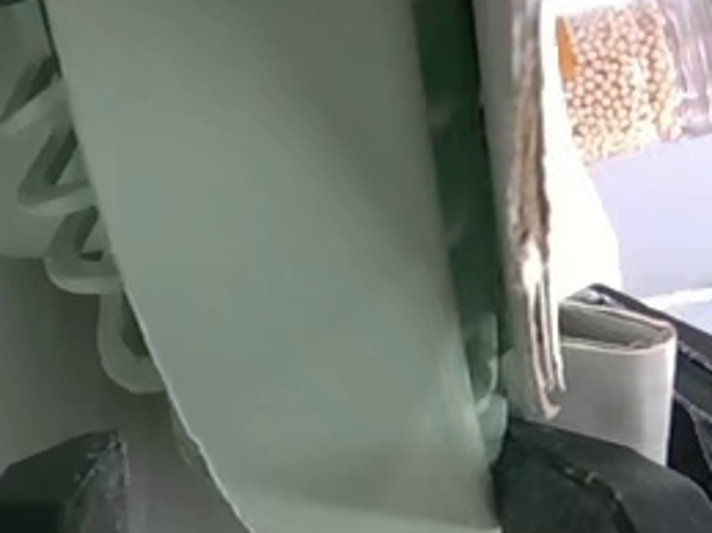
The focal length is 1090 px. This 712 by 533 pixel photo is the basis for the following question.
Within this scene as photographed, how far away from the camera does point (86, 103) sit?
74 millimetres

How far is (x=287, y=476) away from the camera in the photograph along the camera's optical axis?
91 mm

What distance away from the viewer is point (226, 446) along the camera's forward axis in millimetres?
89

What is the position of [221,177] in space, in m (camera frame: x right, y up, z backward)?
(-0.009, 0.006, -0.075)

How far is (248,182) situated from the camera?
7.5cm

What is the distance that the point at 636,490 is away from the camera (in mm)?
76

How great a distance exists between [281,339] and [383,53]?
0.075 feet

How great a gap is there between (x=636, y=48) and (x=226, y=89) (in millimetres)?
378

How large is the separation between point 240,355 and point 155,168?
1.6 centimetres

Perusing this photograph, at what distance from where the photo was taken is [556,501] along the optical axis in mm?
81

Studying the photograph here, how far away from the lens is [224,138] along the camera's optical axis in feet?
0.243

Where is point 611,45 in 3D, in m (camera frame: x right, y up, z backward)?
(0.095, 0.082, -0.430)

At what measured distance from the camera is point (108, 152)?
0.075 m

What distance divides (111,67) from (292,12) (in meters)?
0.013

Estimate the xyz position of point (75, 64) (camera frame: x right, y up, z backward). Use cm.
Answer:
(-1.9, 1.4, -7.4)

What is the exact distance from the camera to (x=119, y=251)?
78 mm
